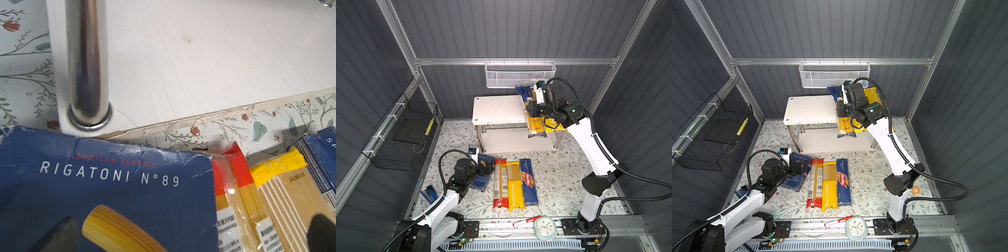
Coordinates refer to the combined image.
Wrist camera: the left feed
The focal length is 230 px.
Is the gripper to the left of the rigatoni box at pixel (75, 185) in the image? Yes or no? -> No
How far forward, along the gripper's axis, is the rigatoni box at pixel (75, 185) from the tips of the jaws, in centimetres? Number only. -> 4.4
